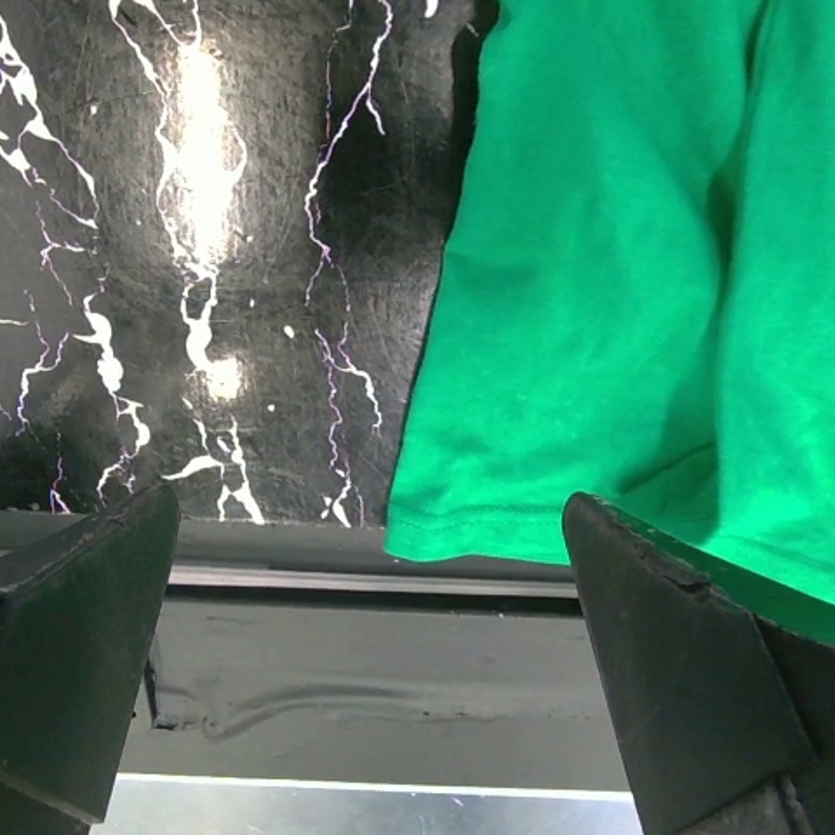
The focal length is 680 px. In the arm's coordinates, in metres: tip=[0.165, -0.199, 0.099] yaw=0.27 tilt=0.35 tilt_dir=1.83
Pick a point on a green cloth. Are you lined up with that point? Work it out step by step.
Green cloth: at (681, 331)
Spot straight below the gripper: (374, 349)
Offset right in the image ~ 0.090 m
Offset up in the image ~ 0.018 m
Image right, in the arm's axes = (cos(yaw), sin(yaw)) = (cos(0.27), sin(0.27)) = (0.964, 0.267)
Image up, in the arm's axes = (-sin(yaw), cos(yaw)) = (-0.267, 0.964)
Move = offset right * image right + offset up * image up = 0.090 * (0.964, 0.267) + 0.018 * (-0.267, 0.964) = (0.082, 0.041) m
New position = tip + move = (0.165, -0.199) + (0.082, 0.041) = (0.247, -0.158) m
Distance to move = sqrt(0.082**2 + 0.041**2) = 0.092 m
Lined up (within 0.02 m)? 0.092 >= 0.02, so no
